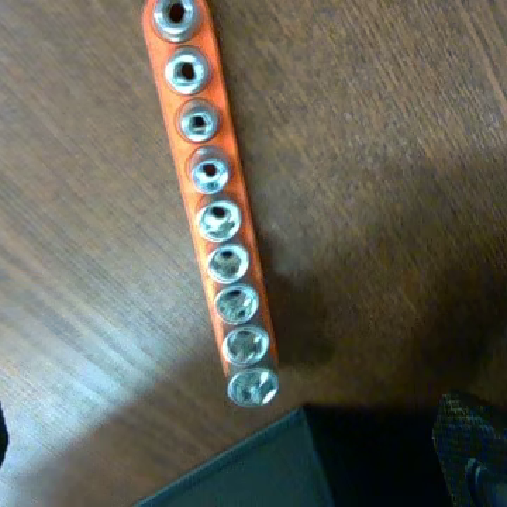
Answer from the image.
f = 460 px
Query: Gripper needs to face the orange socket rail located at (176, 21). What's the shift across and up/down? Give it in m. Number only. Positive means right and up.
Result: [-0.011, 0.074]
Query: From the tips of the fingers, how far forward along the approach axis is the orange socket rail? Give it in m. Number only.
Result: 0.055
